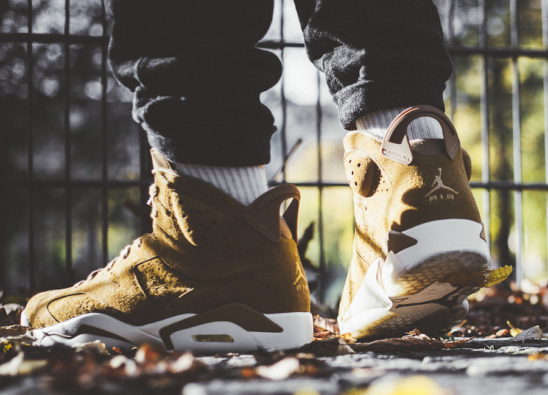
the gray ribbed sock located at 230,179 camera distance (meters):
0.63
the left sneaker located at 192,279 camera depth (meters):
0.60
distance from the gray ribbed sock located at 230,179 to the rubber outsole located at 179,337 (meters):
0.17
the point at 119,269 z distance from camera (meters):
0.63
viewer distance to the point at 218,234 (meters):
0.61
